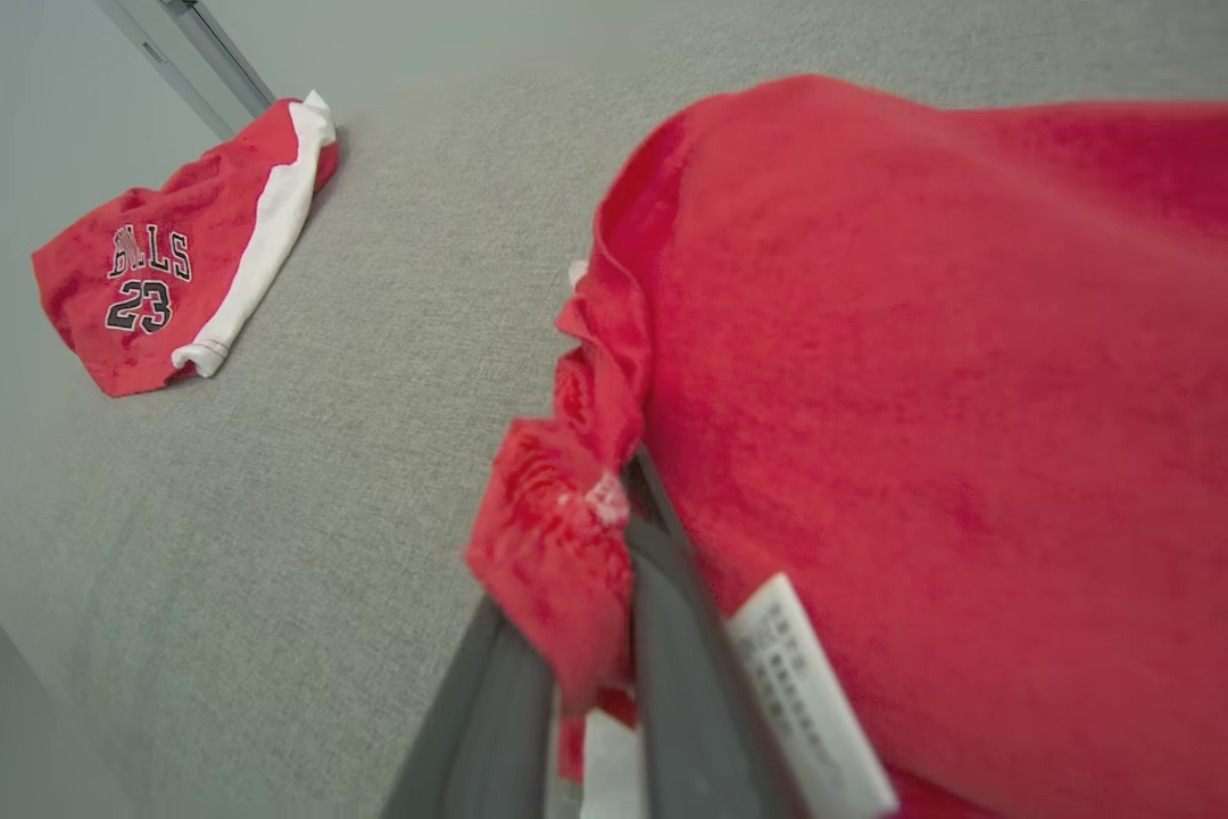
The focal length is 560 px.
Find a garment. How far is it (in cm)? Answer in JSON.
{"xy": [158, 271], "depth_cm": 31.8}
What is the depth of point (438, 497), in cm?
16.8
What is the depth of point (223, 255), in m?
0.318
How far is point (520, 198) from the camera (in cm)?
24.0
